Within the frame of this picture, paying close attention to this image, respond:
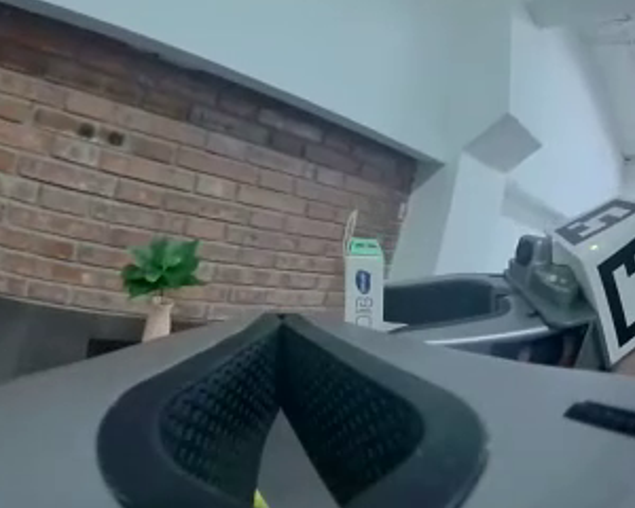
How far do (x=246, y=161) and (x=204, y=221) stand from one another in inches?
7.99

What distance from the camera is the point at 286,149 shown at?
905 millimetres

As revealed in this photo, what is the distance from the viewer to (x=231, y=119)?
778 millimetres

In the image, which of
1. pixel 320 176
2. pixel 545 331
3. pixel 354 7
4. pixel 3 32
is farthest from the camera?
pixel 320 176

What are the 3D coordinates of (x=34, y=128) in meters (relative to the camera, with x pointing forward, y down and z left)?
(0.513, -0.241, 0.636)

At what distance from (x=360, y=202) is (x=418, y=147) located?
10.96 inches

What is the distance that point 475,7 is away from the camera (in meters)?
0.967

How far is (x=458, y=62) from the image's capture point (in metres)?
1.054

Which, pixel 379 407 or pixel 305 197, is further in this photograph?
pixel 305 197

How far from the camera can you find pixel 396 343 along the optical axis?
10.2cm

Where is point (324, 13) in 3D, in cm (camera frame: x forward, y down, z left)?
(69.2, -63.3, -3.7)

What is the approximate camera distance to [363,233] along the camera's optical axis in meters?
1.191

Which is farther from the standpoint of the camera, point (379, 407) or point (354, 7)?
point (354, 7)

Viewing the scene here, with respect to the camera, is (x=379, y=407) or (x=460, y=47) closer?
(x=379, y=407)

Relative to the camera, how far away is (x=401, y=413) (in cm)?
7.3

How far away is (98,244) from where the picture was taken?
69.0 centimetres

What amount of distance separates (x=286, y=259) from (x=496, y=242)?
1431 millimetres

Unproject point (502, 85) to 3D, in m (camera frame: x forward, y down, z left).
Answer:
(0.949, -0.543, -0.675)

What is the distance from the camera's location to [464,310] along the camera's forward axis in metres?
0.244

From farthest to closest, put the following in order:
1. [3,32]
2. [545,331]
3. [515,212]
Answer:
[515,212]
[3,32]
[545,331]

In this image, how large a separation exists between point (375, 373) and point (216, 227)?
0.831m

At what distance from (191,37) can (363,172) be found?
2.419 ft

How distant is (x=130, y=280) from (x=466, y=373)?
0.597 metres
